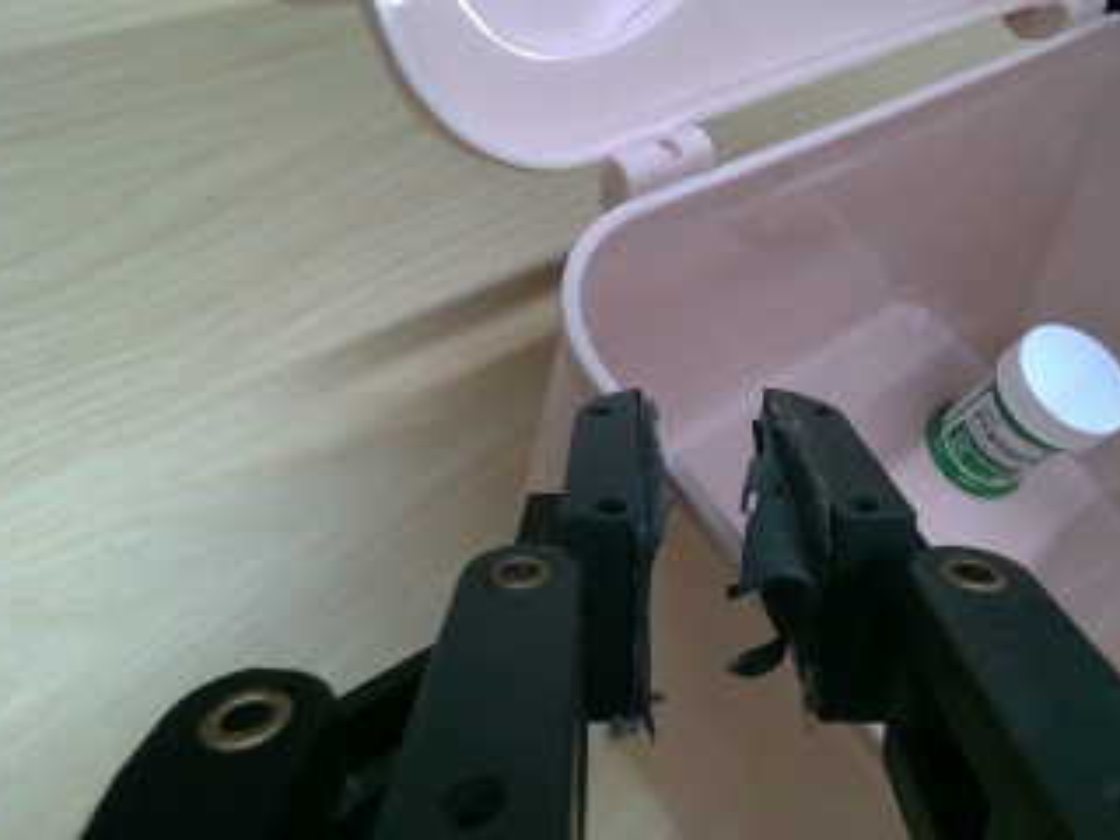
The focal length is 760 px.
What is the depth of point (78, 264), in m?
0.235
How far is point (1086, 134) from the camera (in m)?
0.235
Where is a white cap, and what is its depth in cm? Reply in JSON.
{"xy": [1058, 376], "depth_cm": 23.5}
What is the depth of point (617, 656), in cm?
7.8
